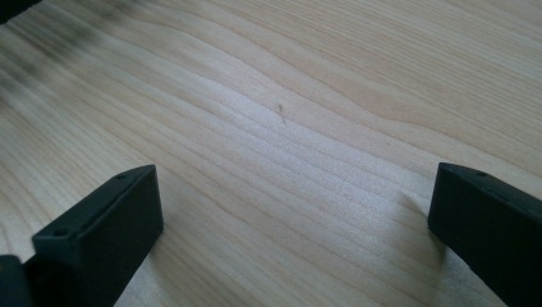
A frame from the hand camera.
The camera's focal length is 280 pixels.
Give me the depth of the point at (433, 262).
Answer: 3.7 inches
Give me the depth of the point at (385, 220).
Answer: 3.9 inches
Give me the depth of the point at (399, 82).
Answer: 5.0 inches
